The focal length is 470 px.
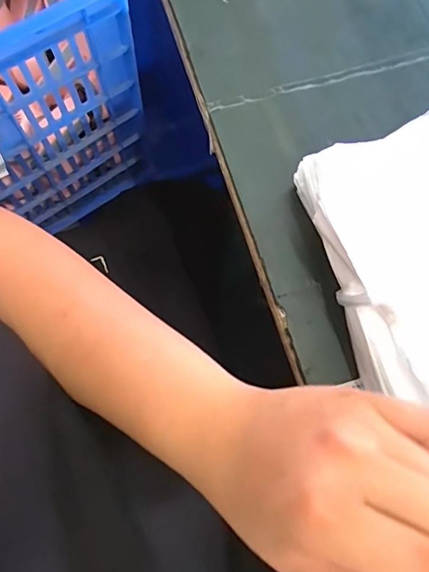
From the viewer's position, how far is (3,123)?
1.611 ft

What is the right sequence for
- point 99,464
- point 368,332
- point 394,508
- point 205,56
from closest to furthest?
1. point 394,508
2. point 99,464
3. point 368,332
4. point 205,56

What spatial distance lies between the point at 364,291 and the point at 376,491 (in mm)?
155

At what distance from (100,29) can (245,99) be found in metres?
0.174

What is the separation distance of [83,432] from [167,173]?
23.27 inches

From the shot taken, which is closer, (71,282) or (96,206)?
(71,282)

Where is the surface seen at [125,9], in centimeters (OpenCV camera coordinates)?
(-8.9, -27.8, 44.2)

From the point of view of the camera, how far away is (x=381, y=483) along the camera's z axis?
207mm

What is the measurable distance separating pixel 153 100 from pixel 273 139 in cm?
78.4

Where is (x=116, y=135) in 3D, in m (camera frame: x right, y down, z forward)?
(-0.144, -0.220, 0.657)

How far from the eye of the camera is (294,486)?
212 mm

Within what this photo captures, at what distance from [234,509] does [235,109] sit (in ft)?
1.073

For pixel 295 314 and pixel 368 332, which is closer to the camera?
pixel 368 332

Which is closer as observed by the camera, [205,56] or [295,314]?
[295,314]

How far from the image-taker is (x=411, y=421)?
0.809 feet

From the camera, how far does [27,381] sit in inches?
11.10

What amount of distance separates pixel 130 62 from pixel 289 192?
0.277 meters

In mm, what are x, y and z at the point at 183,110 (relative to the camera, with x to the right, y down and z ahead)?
(-78, -441, 1135)

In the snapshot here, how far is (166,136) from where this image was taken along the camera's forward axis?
118.9cm

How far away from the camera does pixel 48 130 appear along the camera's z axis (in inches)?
21.26

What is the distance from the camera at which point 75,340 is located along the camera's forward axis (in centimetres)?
29.6

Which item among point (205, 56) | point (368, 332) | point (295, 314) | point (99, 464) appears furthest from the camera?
point (205, 56)

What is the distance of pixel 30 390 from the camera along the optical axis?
0.280 meters
